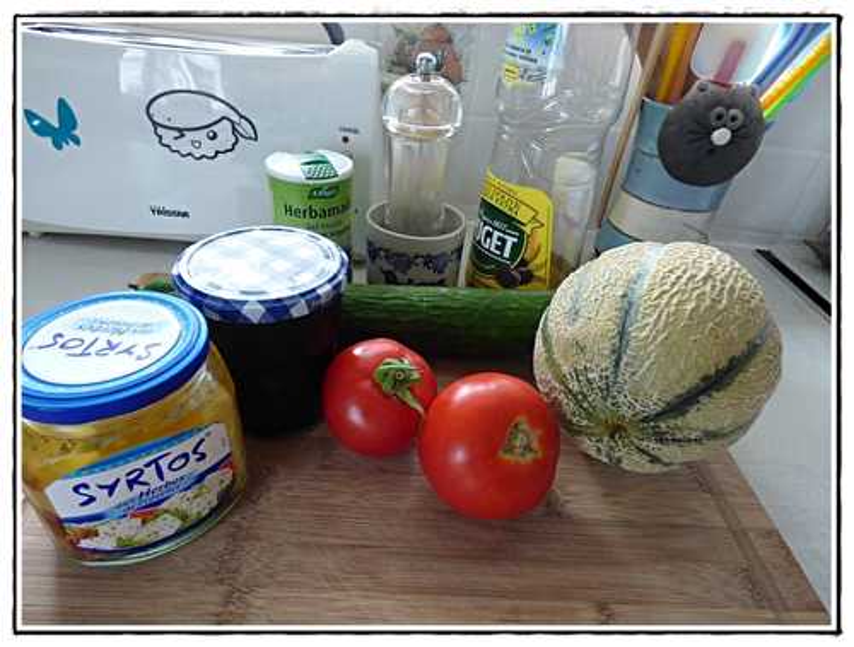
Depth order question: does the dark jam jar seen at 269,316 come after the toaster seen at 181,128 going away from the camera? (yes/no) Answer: No
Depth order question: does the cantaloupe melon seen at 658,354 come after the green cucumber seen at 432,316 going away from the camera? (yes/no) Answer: No
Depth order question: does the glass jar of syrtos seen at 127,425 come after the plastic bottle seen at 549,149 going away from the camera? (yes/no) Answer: No
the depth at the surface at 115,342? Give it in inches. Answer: The z-distance from the camera to the surface at 115,342 is 13.9 in.
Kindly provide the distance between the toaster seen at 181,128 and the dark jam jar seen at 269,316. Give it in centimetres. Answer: The straight-line distance between the toaster seen at 181,128 and the dark jam jar seen at 269,316 is 24.2 cm.
